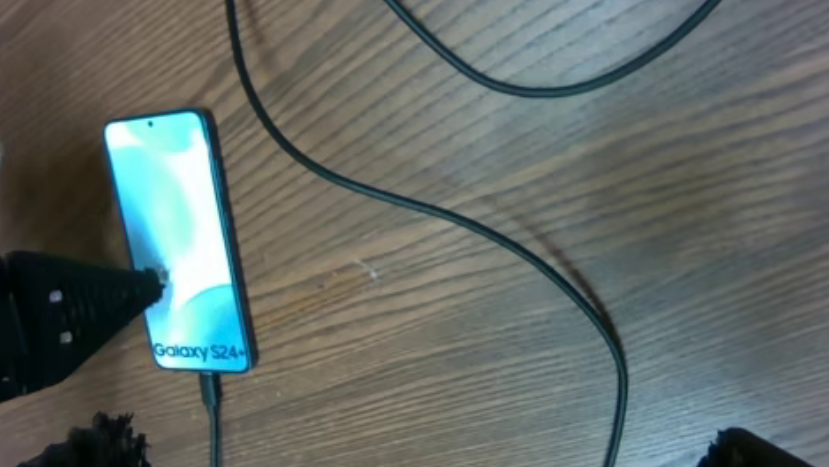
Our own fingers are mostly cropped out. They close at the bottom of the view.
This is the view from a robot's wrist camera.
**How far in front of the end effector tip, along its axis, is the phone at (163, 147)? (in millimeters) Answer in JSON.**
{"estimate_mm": 247}

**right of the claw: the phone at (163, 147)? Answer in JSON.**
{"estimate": false}

